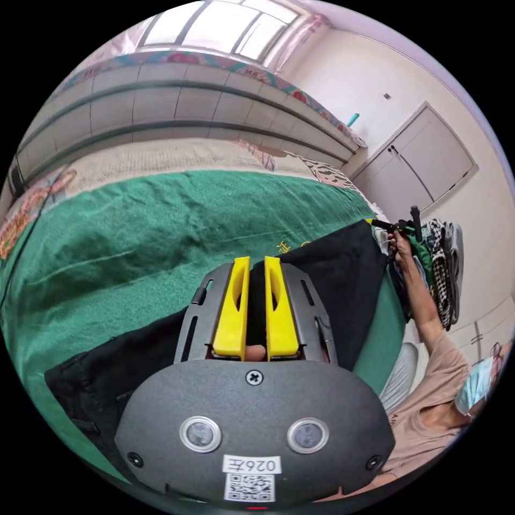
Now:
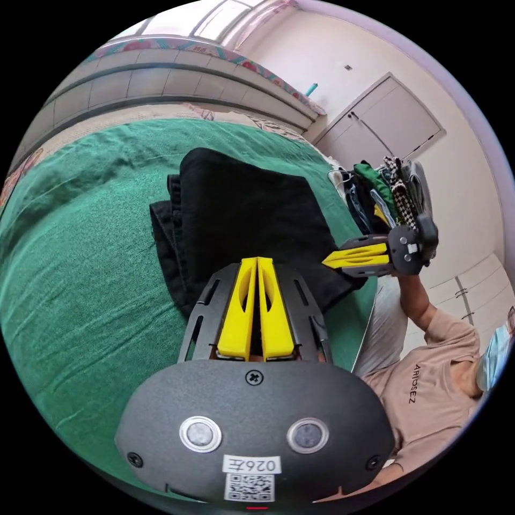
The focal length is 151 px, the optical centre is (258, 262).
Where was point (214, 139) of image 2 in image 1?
[284, 209]
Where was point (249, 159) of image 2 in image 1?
[314, 233]
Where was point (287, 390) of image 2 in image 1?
on the gripper
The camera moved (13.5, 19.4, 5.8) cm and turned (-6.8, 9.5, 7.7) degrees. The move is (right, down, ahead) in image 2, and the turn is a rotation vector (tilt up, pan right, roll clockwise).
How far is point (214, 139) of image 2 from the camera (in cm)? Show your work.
Same point in image 1: (284, 209)
Lens distortion: too large to triangulate
Depth by eye ~ 42.6 cm
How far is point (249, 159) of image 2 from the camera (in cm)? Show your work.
Same point in image 1: (314, 233)
Lens distortion: too large to triangulate
Depth by eye ~ 49.2 cm
